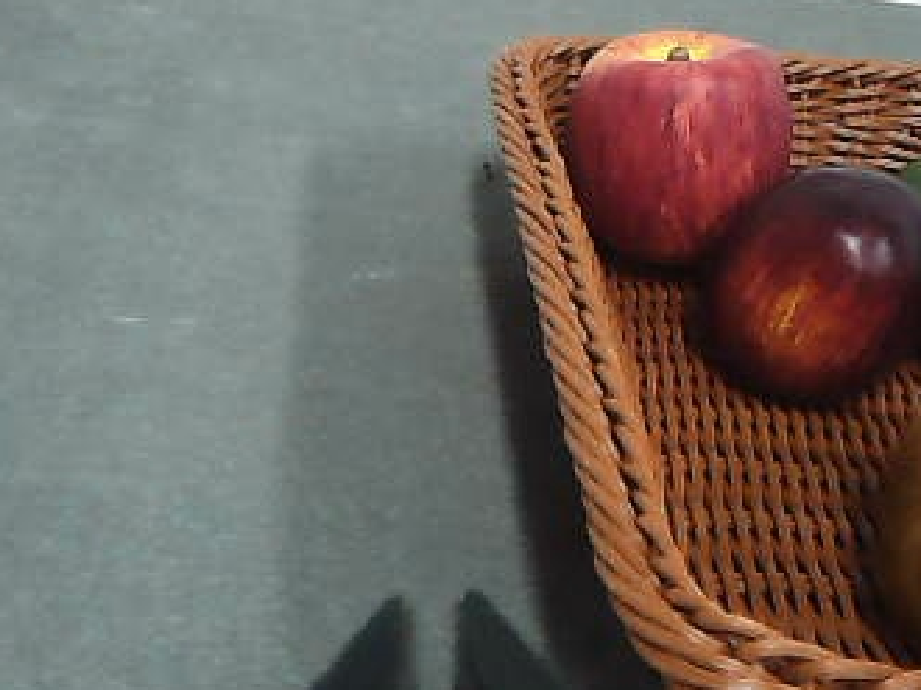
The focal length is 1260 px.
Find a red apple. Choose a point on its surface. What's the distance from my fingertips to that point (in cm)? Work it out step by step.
Where the fingertips would meet: pixel (446, 632), depth ≈ 12.3 cm
Red apple: pixel (679, 124), depth ≈ 36.8 cm
Ahead = object depth - fingertip depth = 36.8 - 12.3 = 24.5 cm
Right of the fingertips ≈ 6.9 cm
Down from the fingertips ≈ -8.9 cm
Distance = √(ahead² + right² + down²) = √(24.5² + 6.9² + (-8.9)²) = 27.0 cm
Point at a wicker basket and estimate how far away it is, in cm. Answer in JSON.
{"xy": [724, 495], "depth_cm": 31.8}
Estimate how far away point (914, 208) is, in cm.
33.9
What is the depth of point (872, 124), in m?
0.452
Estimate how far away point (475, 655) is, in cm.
10.7
